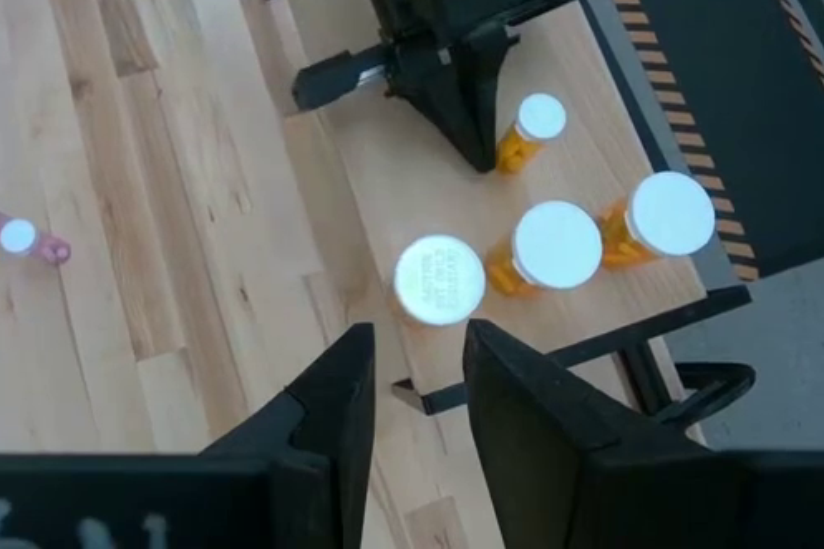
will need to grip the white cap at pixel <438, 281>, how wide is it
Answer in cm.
Roughly 4.5 cm
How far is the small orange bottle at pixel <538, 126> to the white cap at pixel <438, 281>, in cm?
Roughly 10.4 cm
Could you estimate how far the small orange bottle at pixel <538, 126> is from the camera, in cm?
Roughly 29.3 cm
